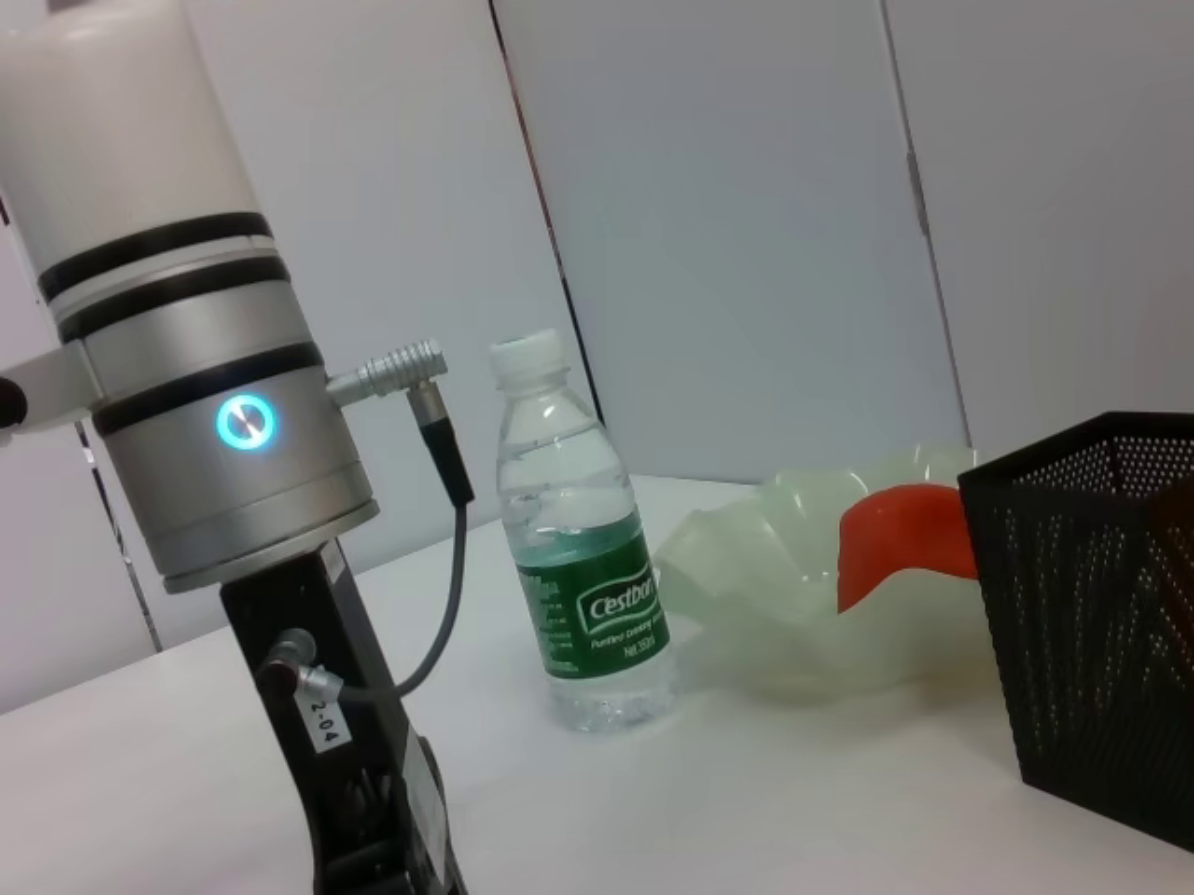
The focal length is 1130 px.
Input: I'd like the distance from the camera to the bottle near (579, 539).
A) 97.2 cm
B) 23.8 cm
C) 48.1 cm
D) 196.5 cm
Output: C
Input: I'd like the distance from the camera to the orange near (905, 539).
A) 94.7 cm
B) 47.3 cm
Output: B
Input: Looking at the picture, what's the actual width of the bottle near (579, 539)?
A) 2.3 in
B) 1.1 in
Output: A
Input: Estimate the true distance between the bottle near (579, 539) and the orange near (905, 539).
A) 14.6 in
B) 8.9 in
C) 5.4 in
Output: C
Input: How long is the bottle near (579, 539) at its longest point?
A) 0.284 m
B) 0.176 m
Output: B
